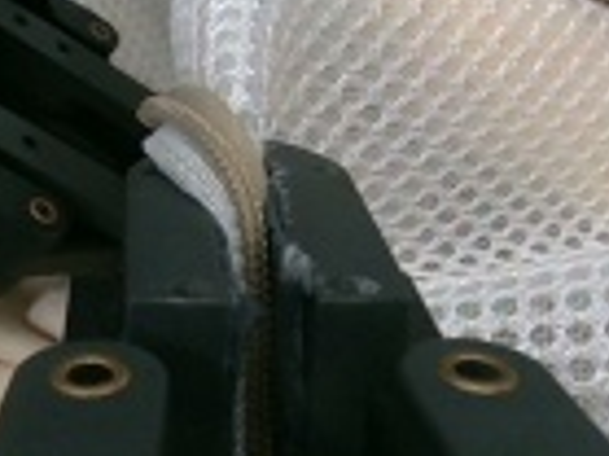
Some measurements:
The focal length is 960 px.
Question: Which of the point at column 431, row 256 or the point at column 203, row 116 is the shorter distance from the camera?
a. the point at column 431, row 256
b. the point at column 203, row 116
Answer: b

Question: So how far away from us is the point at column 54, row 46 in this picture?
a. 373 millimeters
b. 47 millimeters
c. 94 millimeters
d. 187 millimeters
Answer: d

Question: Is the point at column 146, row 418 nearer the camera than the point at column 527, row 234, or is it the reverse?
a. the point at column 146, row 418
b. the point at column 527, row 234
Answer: a

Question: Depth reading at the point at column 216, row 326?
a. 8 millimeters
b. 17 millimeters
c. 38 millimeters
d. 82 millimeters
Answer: d

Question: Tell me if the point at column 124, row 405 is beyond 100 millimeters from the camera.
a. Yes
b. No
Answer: b

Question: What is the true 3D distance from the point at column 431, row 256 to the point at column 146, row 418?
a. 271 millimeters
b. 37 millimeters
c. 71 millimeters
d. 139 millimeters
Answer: d

